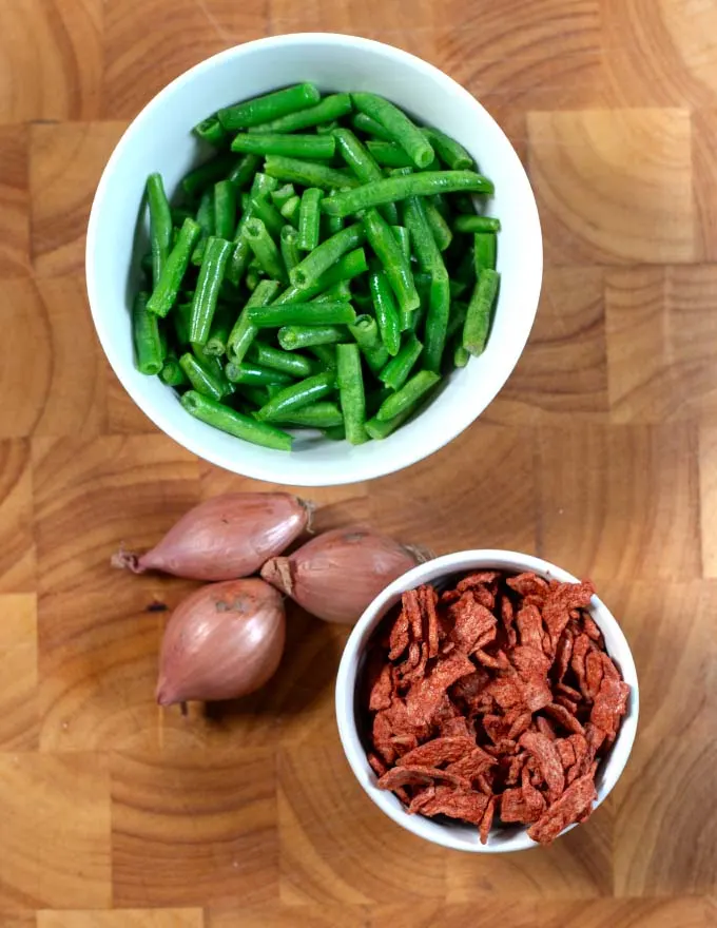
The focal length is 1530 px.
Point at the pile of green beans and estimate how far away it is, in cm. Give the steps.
Pixel: (315, 270)
Opposite edges: (167, 384), (467, 153)
Apparent span = sqrt((467 - 167)^2 + (384 - 153)^2) = 379 px
True span: about 13.4 cm
Depth = focal length * true span / apparent span = 1530 * 13.4 / 379 = 54.1 cm
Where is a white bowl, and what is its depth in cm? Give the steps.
Pixel: (185, 150)
Opposite edges: (153, 99), (488, 403)
Apparent span = sqrt((488 - 153)^2 + (403 - 99)^2) = 452 px
True span: about 15.7 cm
Depth = focal length * true span / apparent span = 1530 * 15.7 / 452 = 53.1 cm
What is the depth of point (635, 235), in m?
0.61
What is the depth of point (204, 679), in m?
0.58
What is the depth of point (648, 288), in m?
0.61
